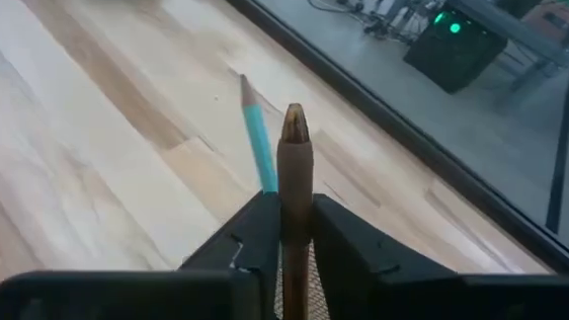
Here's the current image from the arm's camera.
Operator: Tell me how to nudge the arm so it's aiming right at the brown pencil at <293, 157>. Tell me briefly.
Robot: Translate 0.3 cm left and 2.1 cm up.
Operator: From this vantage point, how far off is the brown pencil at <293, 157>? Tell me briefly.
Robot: About 9.3 cm.
